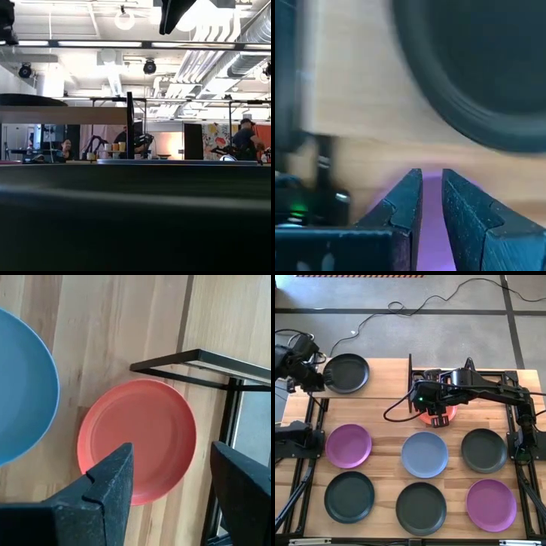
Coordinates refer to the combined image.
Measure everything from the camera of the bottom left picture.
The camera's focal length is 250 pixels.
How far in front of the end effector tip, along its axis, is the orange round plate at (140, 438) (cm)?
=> ~26.5 cm
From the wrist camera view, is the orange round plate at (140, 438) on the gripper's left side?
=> Yes
